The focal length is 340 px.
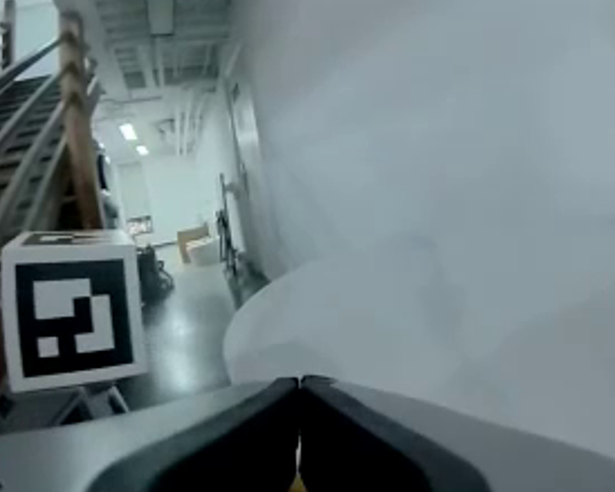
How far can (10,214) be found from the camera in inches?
41.07

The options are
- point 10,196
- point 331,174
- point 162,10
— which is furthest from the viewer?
point 162,10

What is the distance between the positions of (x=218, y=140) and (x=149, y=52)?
123.0cm

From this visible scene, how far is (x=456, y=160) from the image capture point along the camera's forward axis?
0.83 meters

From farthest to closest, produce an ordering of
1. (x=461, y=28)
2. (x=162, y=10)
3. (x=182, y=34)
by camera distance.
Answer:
(x=182, y=34)
(x=162, y=10)
(x=461, y=28)

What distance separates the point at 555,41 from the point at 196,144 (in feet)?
13.32

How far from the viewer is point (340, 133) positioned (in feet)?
4.50

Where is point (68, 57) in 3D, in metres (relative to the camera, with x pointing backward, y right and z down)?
(-1.828, -1.673, -1.258)

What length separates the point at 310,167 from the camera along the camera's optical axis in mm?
1720

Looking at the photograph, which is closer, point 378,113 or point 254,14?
point 378,113

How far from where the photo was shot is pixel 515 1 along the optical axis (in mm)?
536

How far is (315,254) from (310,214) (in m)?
0.24

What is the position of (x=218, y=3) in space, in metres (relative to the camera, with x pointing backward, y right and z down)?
(-2.528, -0.812, -2.165)

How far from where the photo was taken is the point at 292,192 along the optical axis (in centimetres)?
205.6

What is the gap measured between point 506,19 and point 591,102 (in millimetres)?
266

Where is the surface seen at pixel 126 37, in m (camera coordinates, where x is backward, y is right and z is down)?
(-2.644, -1.759, -1.963)

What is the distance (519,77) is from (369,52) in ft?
1.96

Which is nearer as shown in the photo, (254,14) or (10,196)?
(10,196)

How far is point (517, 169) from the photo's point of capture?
2.212ft

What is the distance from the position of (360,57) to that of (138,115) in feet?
11.55

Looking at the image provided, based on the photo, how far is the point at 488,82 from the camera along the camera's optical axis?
0.67 m

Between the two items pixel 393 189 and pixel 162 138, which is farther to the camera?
pixel 162 138

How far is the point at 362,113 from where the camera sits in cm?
117.5
